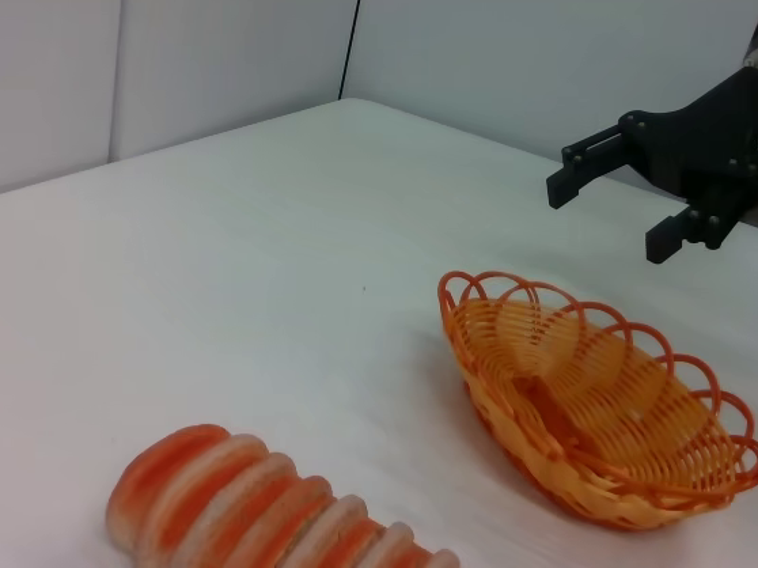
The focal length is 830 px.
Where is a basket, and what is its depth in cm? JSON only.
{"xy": [595, 417], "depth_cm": 40.1}
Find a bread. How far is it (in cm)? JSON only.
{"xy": [207, 499], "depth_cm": 25.6}
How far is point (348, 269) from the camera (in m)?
0.512
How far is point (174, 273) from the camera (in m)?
0.459
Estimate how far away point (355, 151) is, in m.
0.741
